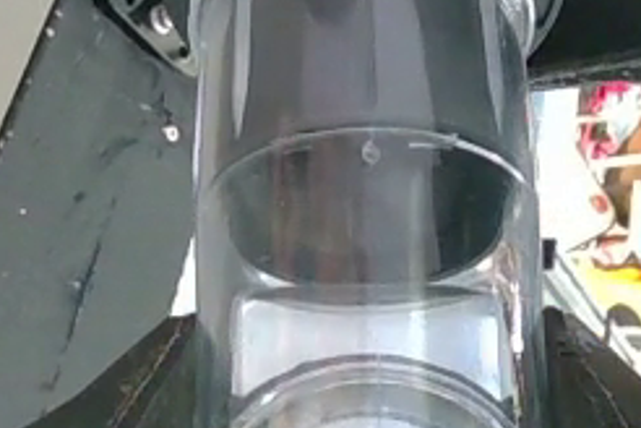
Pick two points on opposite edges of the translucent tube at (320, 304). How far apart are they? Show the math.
Real size ≈ 4.6 cm
Endpoints: (199, 304), (538, 304)
Size in pixels = 538 − 199 = 339 px
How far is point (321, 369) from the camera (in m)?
0.120
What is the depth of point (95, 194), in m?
0.437
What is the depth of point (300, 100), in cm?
14.4
